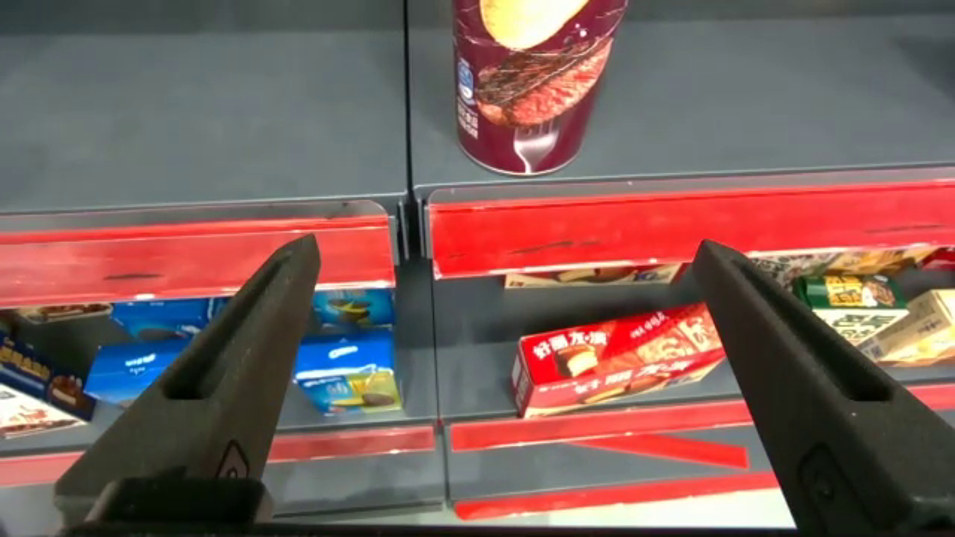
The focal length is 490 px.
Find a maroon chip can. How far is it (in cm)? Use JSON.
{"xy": [531, 44], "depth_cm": 19.7}
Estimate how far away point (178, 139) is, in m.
0.260
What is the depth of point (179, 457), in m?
0.066
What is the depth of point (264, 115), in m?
0.272
